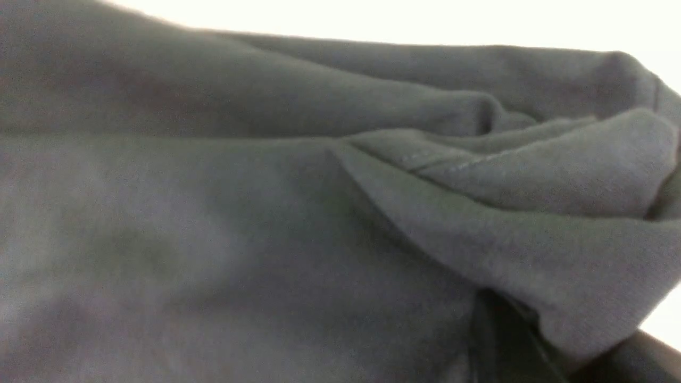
In camera coordinates, the surface at (596, 19) has a depth of fifteen centimetres.
In camera coordinates, the surface at (586, 33) has a depth of fifteen centimetres.
As the crow flies, the surface at (644, 56) to the surface at (596, 19) is two centimetres.
The camera is separated from the surface at (249, 23) by sixteen centimetres.
The distance between the lens and the surface at (644, 56) is fourteen centimetres.
From the viewpoint of this photo, the surface at (307, 24) is fifteen centimetres away.
The camera sees the surface at (421, 26) at a depth of fifteen centimetres.
